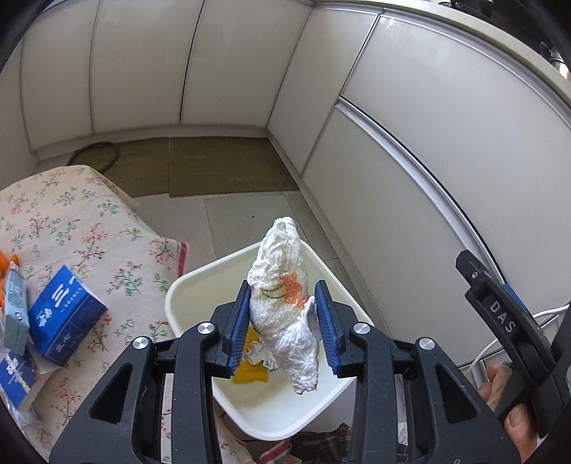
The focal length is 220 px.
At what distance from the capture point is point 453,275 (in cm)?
31.7

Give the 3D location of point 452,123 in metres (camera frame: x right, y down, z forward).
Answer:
(0.307, -0.202, 0.277)

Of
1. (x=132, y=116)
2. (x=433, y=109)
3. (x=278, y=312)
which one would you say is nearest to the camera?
(x=278, y=312)

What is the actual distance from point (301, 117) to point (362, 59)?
0.33 m

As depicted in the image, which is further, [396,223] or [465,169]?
[396,223]

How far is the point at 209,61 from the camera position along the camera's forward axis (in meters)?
0.58

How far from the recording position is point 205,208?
648 mm

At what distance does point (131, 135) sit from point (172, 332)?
0.89m

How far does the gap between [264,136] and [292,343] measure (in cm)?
104.3

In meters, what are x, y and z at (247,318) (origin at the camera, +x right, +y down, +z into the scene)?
(-0.018, 0.040, 0.096)

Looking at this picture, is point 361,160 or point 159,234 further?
point 159,234

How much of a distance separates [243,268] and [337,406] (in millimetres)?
424

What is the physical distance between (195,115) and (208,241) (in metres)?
0.56

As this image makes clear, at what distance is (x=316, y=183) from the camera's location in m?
0.68

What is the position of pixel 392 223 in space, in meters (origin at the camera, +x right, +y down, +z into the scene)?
(0.237, -0.021, 0.444)

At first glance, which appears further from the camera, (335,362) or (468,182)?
(468,182)

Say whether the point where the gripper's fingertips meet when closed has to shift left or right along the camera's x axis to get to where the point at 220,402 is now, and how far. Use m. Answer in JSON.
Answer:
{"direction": "left", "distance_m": 0.064}

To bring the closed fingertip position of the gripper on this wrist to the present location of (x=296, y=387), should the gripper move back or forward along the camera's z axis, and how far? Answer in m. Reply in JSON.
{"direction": "back", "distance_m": 0.039}

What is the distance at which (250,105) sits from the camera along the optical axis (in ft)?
2.68

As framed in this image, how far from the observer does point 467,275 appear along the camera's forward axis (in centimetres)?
11.9

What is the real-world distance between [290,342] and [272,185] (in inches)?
29.81

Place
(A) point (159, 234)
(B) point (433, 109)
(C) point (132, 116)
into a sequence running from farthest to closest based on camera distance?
(C) point (132, 116), (A) point (159, 234), (B) point (433, 109)

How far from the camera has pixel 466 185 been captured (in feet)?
0.92

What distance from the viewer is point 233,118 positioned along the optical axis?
2.765 ft

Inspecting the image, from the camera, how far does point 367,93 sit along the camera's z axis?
43.6 cm

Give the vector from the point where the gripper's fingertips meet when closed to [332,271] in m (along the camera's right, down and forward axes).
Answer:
(0.145, 0.082, 0.525)

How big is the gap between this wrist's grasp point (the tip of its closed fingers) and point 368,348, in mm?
74
